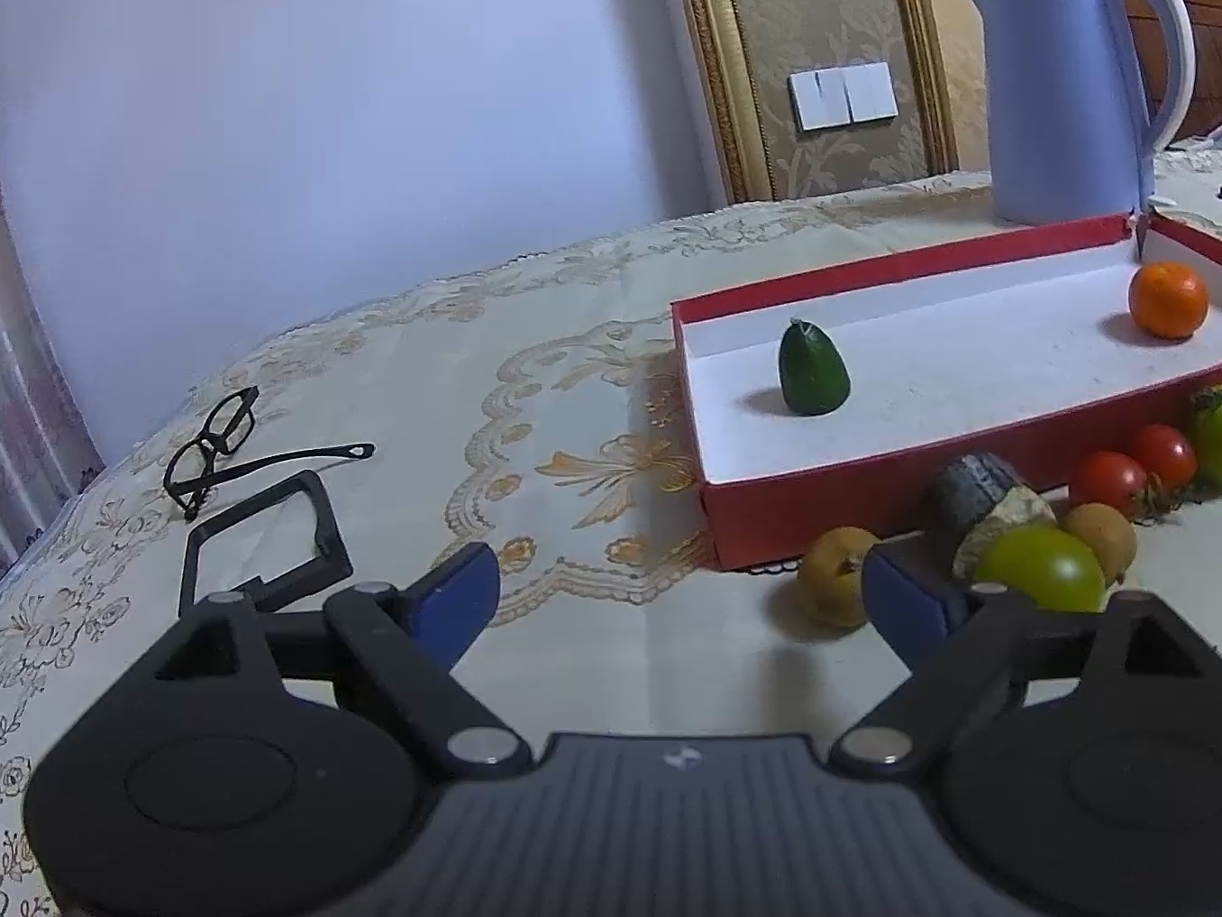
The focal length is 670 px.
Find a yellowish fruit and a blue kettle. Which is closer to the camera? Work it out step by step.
Yellowish fruit: at (827, 573), depth: about 17.7 cm
Blue kettle: at (1078, 138), depth: about 43.3 cm
Depths: 17.7 < 43.3
Answer: yellowish fruit
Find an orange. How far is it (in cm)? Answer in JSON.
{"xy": [1168, 297], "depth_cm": 26.5}
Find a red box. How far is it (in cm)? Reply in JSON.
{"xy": [993, 342], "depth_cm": 31.4}
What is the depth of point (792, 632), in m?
0.184
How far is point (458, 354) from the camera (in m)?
0.476
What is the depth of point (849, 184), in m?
0.997
